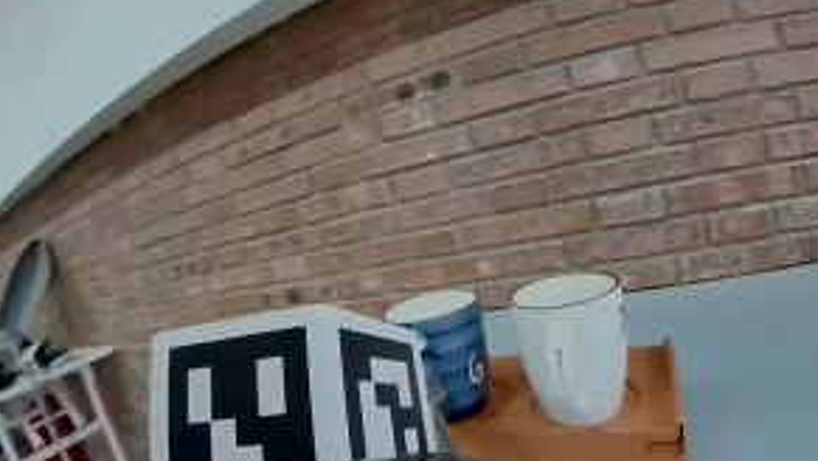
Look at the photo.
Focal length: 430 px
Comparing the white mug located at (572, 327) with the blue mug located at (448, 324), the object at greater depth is the blue mug.
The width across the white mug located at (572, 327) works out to 6.6cm.
